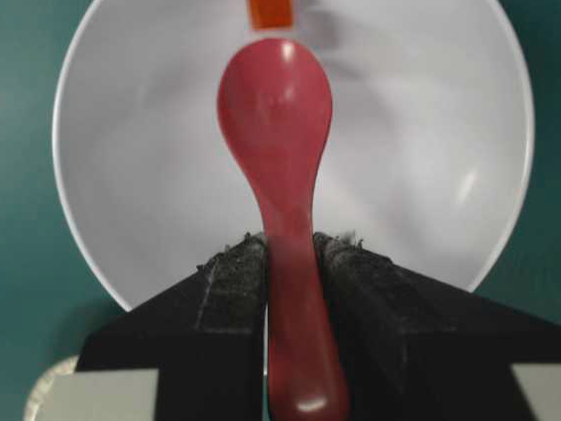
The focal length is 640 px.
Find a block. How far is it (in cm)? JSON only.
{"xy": [271, 6], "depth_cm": 24.4}
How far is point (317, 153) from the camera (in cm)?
16.4
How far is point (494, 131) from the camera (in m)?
0.21
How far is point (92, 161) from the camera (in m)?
0.23
